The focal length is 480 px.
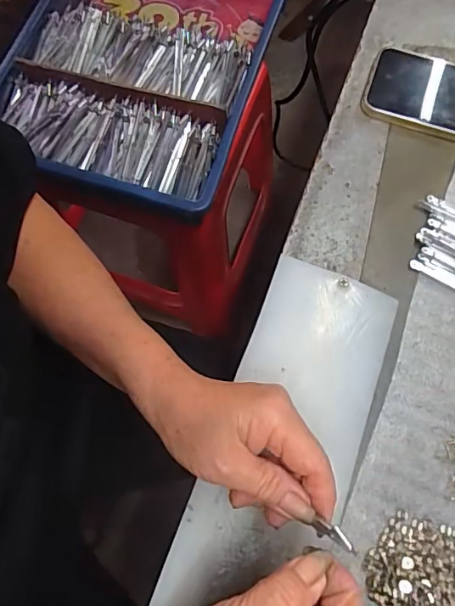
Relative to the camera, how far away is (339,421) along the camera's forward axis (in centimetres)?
33.6

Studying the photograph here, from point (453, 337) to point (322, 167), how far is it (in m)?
0.165

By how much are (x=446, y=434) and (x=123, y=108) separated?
0.411m

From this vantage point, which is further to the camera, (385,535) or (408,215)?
(408,215)

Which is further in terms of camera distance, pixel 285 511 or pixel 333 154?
pixel 333 154

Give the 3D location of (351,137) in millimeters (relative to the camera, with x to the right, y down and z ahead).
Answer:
(105, -142, 402)

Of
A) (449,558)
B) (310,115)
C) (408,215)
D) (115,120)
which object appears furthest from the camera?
(310,115)

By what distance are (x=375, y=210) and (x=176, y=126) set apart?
23.2 centimetres

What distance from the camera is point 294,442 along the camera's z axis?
26.3cm

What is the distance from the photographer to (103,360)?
0.304 meters

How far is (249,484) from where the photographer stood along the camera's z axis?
26.7 centimetres

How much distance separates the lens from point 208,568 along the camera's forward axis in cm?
31.1

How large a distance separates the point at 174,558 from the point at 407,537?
0.147 metres

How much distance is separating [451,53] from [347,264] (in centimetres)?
22.5

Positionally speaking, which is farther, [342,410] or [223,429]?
[342,410]

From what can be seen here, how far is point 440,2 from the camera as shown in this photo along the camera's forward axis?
0.441 metres

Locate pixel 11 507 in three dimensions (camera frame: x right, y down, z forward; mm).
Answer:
(-134, 125, 311)

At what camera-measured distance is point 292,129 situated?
110.4 centimetres

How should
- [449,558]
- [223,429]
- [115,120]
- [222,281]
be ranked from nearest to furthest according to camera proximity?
1. [223,429]
2. [449,558]
3. [115,120]
4. [222,281]

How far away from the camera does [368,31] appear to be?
42.4cm

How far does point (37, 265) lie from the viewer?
0.321 meters

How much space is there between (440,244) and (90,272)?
26.1cm

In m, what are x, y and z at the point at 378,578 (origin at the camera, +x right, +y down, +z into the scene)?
(0.092, 0.167, 0.313)
